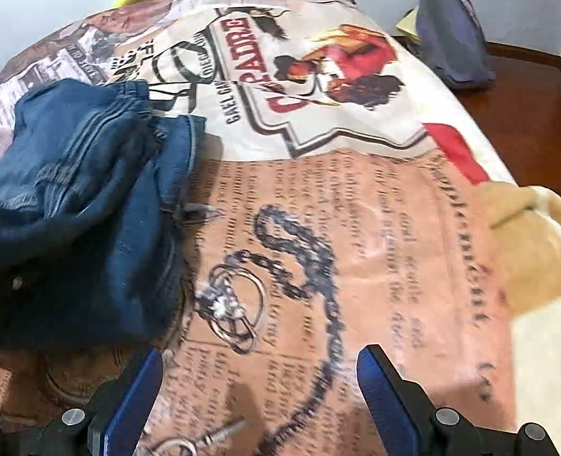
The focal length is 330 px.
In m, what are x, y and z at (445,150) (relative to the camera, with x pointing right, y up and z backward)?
(0.160, 0.078, -0.283)

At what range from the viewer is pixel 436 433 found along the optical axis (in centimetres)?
6.2

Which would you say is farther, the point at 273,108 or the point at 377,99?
the point at 377,99

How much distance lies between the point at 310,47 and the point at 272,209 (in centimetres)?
27.9

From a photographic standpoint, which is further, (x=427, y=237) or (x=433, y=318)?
(x=427, y=237)

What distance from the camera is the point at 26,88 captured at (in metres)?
0.424

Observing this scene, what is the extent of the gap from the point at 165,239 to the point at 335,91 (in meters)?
0.281

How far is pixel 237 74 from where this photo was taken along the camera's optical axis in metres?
0.379

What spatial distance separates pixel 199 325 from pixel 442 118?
32.6 cm

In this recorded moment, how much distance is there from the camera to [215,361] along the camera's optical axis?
17.1 cm

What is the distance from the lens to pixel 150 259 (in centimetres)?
17.5

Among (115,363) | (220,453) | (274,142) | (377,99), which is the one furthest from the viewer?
(377,99)

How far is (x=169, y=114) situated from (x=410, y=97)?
0.266m

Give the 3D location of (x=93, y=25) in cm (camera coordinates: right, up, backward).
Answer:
(-36.4, 43.2, -49.5)

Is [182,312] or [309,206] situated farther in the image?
[309,206]

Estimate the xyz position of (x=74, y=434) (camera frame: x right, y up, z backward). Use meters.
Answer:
(-0.049, -0.048, -0.054)

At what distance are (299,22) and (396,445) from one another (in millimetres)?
485

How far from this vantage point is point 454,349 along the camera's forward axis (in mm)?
158

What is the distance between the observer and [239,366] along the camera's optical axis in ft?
0.558

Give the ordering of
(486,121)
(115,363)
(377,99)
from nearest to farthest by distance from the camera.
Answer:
(115,363)
(377,99)
(486,121)

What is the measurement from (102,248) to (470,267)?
8.59 inches

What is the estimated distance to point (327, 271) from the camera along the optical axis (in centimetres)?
20.0

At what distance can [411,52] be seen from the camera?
45.57 inches
